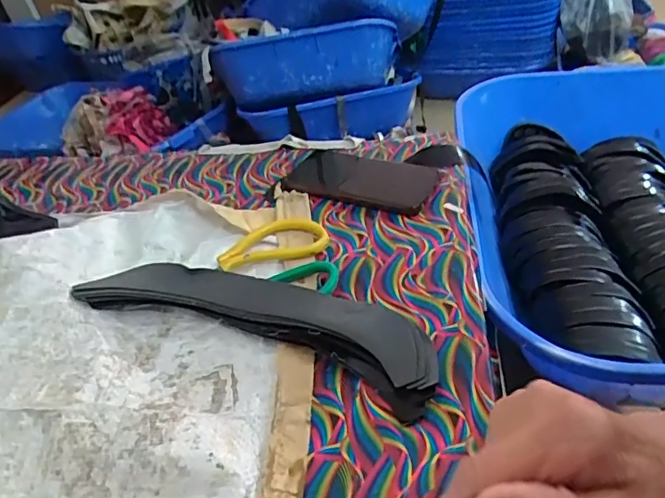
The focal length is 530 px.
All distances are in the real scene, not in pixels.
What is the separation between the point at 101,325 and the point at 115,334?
0.044 feet

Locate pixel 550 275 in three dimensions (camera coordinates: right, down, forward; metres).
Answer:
(0.264, 0.032, 0.618)

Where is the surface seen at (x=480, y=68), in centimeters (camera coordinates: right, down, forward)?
(66.6, -81.1, 232.0)

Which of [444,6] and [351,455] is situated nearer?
[351,455]

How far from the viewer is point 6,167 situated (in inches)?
29.63

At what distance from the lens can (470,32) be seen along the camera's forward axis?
89.38 inches

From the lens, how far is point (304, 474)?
33.5cm

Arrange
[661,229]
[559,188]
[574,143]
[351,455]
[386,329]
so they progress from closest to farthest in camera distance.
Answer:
[351,455]
[386,329]
[661,229]
[559,188]
[574,143]

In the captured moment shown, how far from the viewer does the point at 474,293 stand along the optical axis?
434mm

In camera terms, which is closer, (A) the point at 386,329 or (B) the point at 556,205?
(A) the point at 386,329

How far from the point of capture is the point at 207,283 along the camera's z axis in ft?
1.47

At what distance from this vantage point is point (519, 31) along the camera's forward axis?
2278 millimetres

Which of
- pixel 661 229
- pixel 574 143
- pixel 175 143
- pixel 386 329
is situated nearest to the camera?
pixel 386 329

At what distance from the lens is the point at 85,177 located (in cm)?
70.2

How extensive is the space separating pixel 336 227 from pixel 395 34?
150.5 cm

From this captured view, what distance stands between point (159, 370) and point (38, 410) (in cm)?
8.2

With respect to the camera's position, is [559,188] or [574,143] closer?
[559,188]

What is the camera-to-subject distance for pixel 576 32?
7.469 feet

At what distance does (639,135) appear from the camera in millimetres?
883

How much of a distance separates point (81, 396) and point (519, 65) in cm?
240.7

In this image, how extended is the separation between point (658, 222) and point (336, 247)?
45.7cm

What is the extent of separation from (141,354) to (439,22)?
7.117 feet

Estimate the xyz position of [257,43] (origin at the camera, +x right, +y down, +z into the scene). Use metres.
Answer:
(-0.258, -0.716, 1.852)
